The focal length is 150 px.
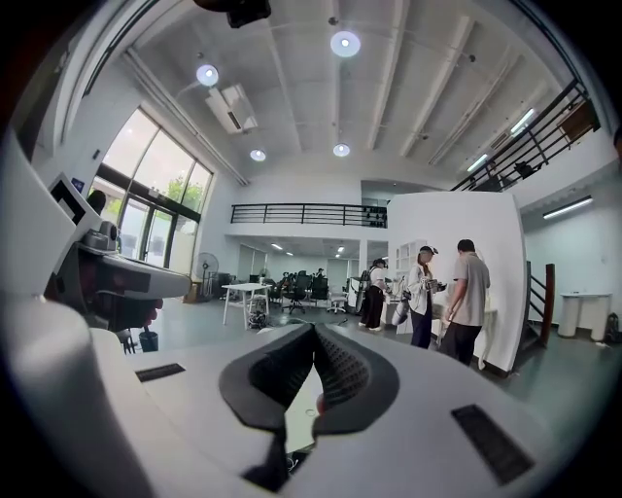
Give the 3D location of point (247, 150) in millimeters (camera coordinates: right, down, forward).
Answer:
(-3441, -5111, 6143)

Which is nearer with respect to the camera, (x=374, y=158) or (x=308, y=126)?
(x=308, y=126)

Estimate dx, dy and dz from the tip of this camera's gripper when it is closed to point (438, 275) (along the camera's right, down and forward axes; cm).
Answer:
(250.5, 42.0, 238.8)

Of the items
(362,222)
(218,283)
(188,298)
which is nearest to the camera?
(188,298)

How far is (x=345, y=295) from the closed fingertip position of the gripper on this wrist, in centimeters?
529.0

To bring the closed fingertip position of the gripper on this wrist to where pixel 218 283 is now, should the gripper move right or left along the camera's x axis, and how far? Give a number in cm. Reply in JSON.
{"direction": "left", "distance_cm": 379.6}

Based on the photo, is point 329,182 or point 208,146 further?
point 329,182

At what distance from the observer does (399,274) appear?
381.8 cm

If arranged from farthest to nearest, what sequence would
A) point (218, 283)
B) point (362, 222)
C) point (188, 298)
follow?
1. point (362, 222)
2. point (218, 283)
3. point (188, 298)

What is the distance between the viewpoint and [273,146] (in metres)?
6.08

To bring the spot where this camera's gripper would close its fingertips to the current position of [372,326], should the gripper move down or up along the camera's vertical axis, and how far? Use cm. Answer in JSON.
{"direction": "down", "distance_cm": 174.6}

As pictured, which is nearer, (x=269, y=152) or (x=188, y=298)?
(x=188, y=298)

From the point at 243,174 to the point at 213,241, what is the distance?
12.779 feet

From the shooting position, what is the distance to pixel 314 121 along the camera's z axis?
4.90 metres

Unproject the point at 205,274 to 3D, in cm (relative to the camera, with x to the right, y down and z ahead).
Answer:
(-404.0, 81.4, 464.0)

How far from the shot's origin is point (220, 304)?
4255 millimetres

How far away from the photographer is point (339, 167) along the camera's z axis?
652.1cm

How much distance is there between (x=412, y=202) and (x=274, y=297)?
211.48 inches

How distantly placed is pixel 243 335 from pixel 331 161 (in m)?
7.62

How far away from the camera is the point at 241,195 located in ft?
22.46

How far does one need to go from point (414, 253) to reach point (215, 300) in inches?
256.45

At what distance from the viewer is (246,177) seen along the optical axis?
273.74 inches

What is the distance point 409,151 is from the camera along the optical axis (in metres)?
5.87

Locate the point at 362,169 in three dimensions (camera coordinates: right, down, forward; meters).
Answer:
(2.250, -3.986, 6.411)

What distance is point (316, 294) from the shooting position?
16.679 ft

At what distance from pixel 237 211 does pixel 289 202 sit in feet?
8.83

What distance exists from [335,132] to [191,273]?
8.18 m
